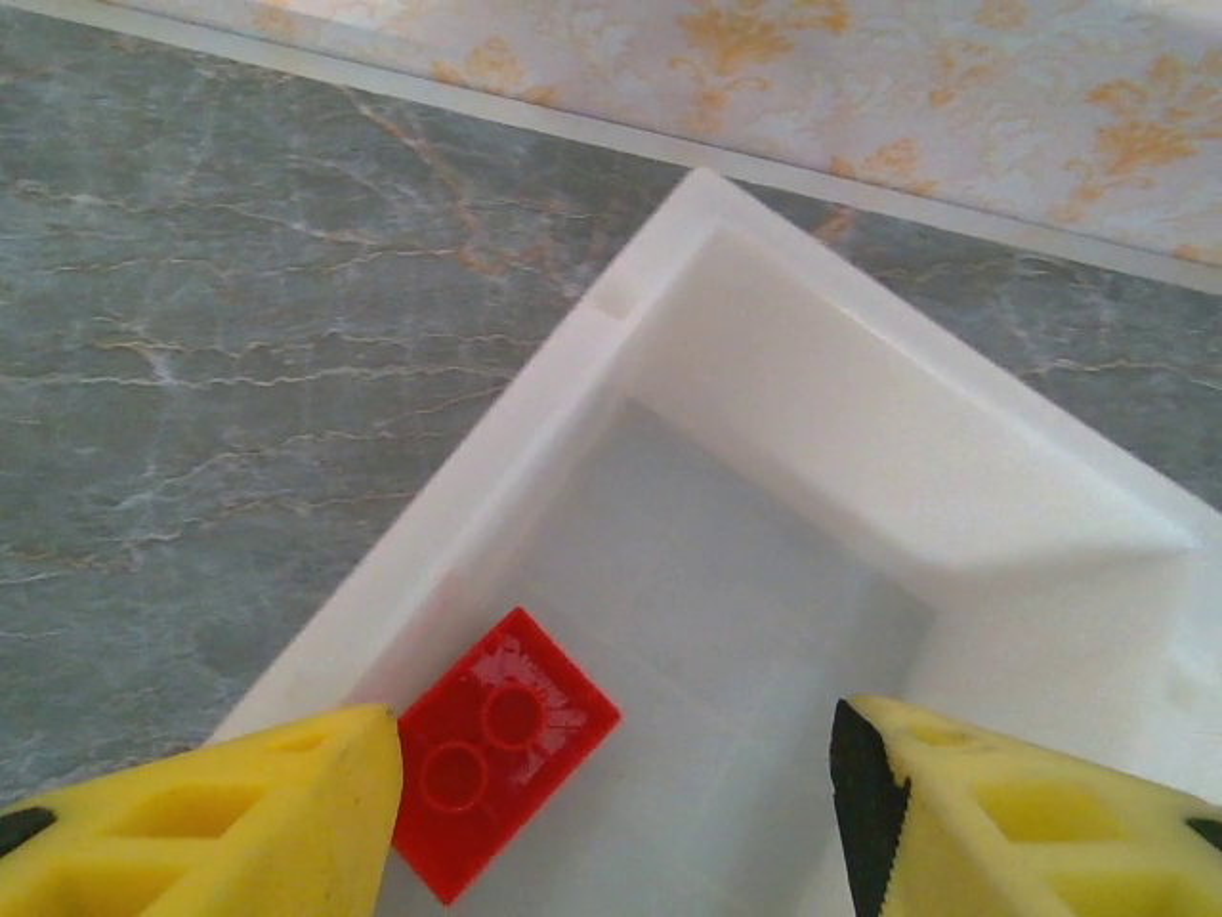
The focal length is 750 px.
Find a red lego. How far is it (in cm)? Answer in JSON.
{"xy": [493, 736], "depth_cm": 13.0}
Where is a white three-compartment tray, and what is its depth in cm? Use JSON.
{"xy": [766, 497], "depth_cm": 19.7}
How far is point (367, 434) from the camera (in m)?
0.19
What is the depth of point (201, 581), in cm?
17.2
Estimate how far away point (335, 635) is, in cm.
10.0
